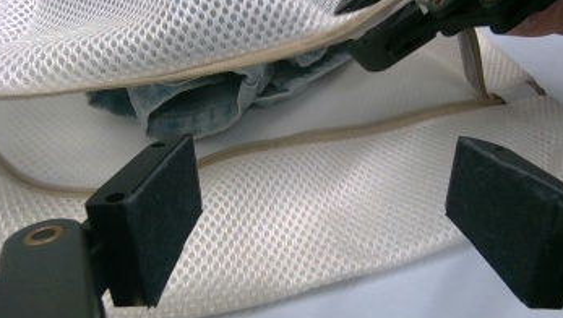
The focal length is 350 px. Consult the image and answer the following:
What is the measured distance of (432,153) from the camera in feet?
0.644

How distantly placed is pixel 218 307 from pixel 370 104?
0.149 m

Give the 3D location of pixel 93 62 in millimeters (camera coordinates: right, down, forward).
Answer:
(-74, -38, 142)

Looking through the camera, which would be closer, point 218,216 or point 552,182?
point 552,182

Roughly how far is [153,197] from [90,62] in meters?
0.092

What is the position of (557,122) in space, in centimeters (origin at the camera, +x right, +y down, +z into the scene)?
(17.0, -2.3, 20.7)

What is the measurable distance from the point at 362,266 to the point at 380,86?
12.6 centimetres

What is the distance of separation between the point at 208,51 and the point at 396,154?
11.6cm

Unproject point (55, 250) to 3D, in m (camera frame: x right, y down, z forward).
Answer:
(-0.039, 0.016, 0.063)

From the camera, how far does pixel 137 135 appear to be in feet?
0.674

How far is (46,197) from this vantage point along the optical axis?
169mm

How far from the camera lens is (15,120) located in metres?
0.207

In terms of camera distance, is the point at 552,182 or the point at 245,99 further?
the point at 245,99

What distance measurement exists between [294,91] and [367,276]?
117mm

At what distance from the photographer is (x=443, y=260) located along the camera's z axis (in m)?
0.171

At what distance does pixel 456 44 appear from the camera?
264 mm

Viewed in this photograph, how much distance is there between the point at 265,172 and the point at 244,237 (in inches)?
1.44

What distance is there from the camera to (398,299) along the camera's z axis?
0.520ft

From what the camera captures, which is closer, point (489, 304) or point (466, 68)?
point (489, 304)

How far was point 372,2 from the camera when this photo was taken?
187mm

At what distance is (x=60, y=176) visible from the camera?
0.608 feet

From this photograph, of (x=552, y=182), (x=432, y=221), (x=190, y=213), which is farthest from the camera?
(x=432, y=221)

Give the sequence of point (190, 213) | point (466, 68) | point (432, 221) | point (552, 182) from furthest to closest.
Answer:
point (466, 68) → point (432, 221) → point (190, 213) → point (552, 182)
